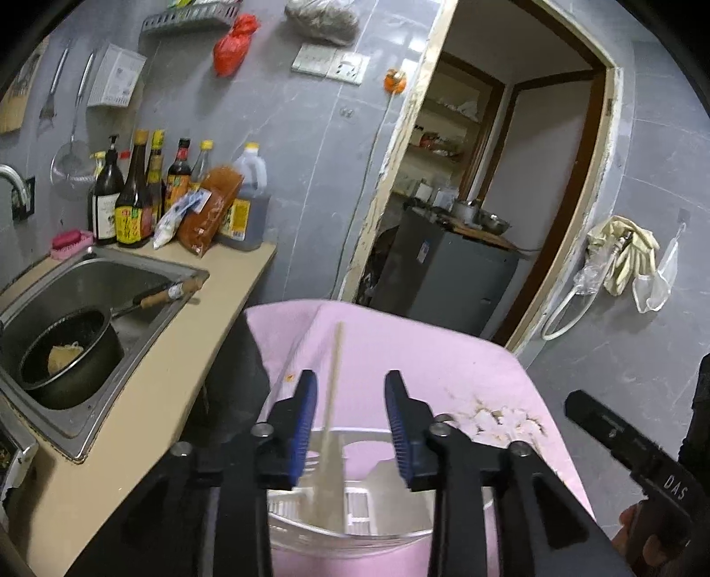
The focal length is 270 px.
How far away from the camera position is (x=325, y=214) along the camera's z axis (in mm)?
665

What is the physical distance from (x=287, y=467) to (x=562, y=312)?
1.11 m

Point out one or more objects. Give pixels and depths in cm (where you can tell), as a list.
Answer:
- beige counter (178,369): 28.2 cm
- steel sink (89,289)
- wooden chopstick (333,377): 35.5 cm
- white utensil holder (355,511): 20.6 cm
- doorway (488,200): 157.2 cm
- dark pot (67,360)

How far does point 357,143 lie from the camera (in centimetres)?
57.2

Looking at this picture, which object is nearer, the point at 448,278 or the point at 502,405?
the point at 502,405

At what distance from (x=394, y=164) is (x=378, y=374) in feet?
1.70

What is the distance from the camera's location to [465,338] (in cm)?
53.2

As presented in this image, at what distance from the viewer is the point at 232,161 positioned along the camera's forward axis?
0.57 m

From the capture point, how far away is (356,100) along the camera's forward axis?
1.677 feet

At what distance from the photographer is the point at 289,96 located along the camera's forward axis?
49.5 centimetres

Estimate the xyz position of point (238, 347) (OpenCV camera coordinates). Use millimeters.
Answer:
(-375, 129, 861)

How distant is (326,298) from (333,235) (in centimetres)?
19.2

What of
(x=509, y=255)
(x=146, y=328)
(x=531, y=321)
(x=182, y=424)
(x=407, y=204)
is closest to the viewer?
(x=182, y=424)

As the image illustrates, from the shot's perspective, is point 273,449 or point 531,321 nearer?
point 273,449

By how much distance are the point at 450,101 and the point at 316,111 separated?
1666 mm

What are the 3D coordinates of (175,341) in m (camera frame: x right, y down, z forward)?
(-0.236, 0.043, 0.315)

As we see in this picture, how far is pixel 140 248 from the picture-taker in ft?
1.55

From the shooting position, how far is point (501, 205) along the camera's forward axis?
141.2 centimetres
